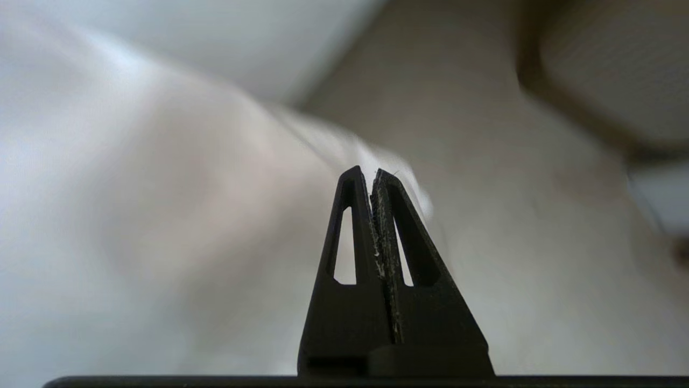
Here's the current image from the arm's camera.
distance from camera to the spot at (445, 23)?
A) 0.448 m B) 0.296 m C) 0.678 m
C

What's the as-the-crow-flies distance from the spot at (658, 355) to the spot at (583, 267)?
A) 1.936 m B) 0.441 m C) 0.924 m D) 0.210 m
D

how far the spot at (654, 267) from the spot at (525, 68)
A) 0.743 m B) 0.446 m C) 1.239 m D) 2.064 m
B

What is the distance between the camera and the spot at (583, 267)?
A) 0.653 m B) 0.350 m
A

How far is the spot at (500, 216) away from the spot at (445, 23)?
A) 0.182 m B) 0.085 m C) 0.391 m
C

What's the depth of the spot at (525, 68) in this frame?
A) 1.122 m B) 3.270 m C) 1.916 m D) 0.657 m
D

